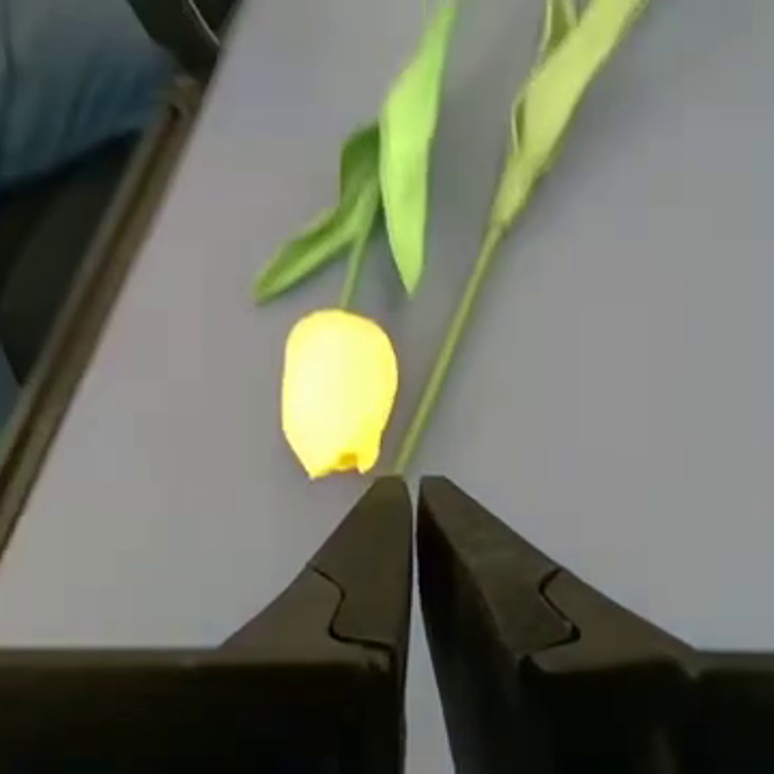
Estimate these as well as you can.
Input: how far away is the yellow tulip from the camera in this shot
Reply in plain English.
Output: From the viewpoint of this photo, the yellow tulip is 189 mm away.
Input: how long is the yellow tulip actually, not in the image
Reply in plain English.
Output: The longest visible dimension of the yellow tulip is 46 mm.
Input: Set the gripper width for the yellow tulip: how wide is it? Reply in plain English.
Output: The span of the yellow tulip from edge to edge is 33 mm.
